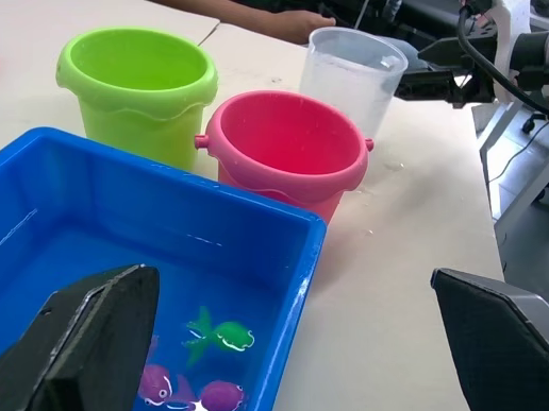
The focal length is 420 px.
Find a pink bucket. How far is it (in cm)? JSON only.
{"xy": [286, 148], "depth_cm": 33.3}
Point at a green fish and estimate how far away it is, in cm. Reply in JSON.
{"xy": [230, 335], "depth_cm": 24.5}
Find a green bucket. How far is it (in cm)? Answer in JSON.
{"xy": [126, 73], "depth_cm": 34.4}
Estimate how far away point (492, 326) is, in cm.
7.4
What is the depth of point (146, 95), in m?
0.270
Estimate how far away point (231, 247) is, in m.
0.271
